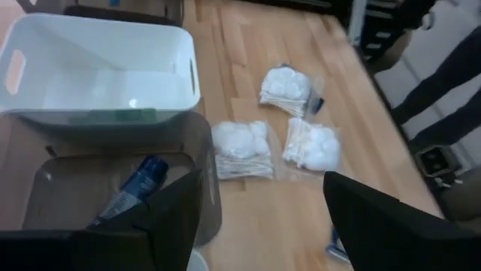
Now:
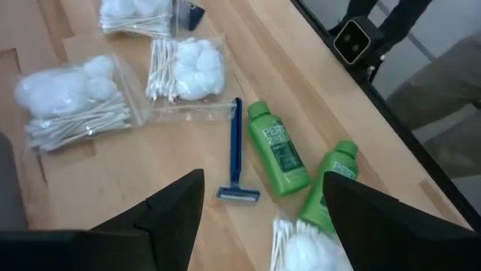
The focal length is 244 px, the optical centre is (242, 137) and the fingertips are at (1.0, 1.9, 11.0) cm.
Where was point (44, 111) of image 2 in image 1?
[228, 152]
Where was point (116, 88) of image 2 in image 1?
[268, 148]
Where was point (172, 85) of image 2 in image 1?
[302, 156]
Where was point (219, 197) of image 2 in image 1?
[327, 251]
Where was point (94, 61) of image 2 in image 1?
[257, 124]
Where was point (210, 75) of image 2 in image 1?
[330, 157]
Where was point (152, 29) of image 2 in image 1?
[292, 109]
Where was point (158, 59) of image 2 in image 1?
[295, 134]
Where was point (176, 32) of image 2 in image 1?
[306, 115]
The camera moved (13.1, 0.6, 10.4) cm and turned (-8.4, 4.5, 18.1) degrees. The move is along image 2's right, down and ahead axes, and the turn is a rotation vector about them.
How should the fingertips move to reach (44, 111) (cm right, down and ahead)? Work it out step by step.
Match in image 1: (228, 152)
Lens distortion: small
Corrected for the turn = (228, 152) rotated by (8.4, -4.5, -18.1) degrees = (209, 123)
Parallax in x = 209 - 44 = 165 px
Pixels from centre = 209 - 242 = -33 px
Depth = (focal length * move right - pixels from centre * move ahead) / parallax = (244 * 13.1 - (-33) * 10.4) / 165 = (3196.4 - (-343.2)) / 165 = 3539.6 / 165 = 21.5 cm
Right of the camera: about -17.7 cm
Down from the camera: about -2.3 cm
From the fingertips = (right, down, depth) - fingertips = (-17.7, -2.3, 21.5) - (1.0, 1.9, 11.0) = (-18.7, -4.2, 10.5) cm
If I closed now, would that point be between the fingertips? no
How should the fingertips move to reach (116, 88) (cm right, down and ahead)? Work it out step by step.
Match in image 1: (268, 148)
Lens distortion: small
Corrected for the turn = (268, 148) rotated by (8.4, -4.5, -18.1) degrees = (246, 107)
Parallax in x = 246 - 116 = 130 px
Pixels from centre = 246 - 242 = 4 px
Depth = (focal length * move right - pixels from centre * move ahead) / parallax = (244 * 13.1 - 4 * 10.4) / 130 = (3196.4 - 41.6) / 130 = 3154.8 / 130 = 24.3 cm
Right of the camera = (x - centre x) * depth / focal length = (116 - 242) * 24.3 / 244 = -12.5 cm
Down from the camera = (y - centre y) * depth / focal length = (88 - 137) * 24.3 / 244 = -4.9 cm
From the fingertips = (right, down, depth) - fingertips = (-12.5, -4.9, 24.3) - (1.0, 1.9, 11.0) = (-13.5, -6.8, 13.3) cm
If I closed now, would that point be between the fingertips? no
